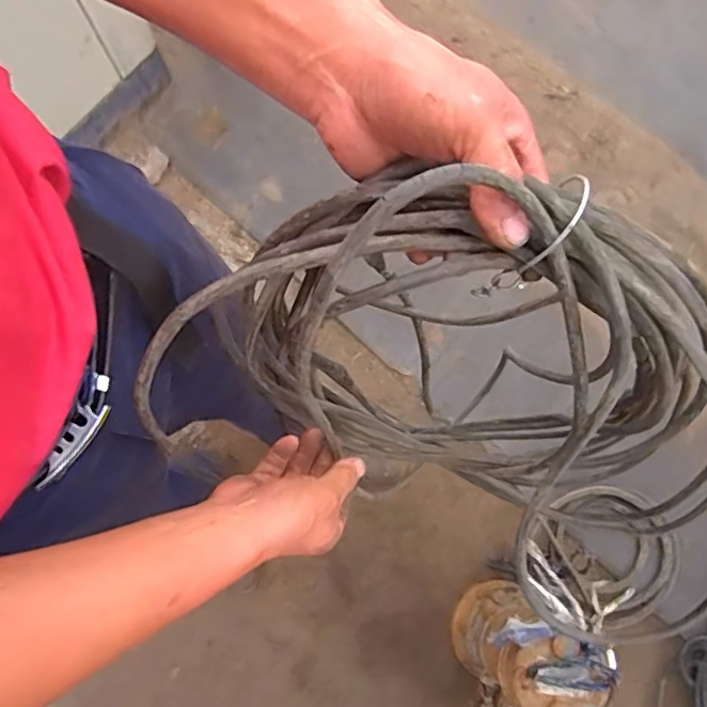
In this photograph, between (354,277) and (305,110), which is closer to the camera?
(305,110)

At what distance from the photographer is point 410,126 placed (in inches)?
11.88

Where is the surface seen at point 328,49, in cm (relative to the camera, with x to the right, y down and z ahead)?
(-1.0, -13.6, 31.4)

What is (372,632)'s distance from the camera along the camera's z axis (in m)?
1.233

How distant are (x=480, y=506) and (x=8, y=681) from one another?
3.333 feet

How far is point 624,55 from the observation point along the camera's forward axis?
171.2 centimetres

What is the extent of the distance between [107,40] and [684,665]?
1.587 metres

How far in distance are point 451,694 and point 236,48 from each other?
1150 mm

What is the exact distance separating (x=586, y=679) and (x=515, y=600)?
352 mm

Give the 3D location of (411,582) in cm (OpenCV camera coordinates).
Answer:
(11.5, 45.0, 119.4)

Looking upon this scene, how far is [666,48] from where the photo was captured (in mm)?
1618

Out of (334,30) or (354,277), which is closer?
(334,30)

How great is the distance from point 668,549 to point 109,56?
1.453 m

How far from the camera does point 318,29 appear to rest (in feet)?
1.028

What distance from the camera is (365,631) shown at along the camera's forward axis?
1.237 metres

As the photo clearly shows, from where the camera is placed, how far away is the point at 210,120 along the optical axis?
5.012 ft

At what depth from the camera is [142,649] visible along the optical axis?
1178 mm

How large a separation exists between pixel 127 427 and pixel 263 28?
0.304m

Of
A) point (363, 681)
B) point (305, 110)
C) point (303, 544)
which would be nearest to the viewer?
point (305, 110)

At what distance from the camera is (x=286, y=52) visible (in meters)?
0.324

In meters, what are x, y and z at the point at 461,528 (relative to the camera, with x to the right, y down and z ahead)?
(0.215, 0.348, 1.213)

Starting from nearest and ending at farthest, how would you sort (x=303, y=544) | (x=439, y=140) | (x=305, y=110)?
(x=439, y=140)
(x=305, y=110)
(x=303, y=544)

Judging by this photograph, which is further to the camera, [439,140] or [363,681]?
[363,681]
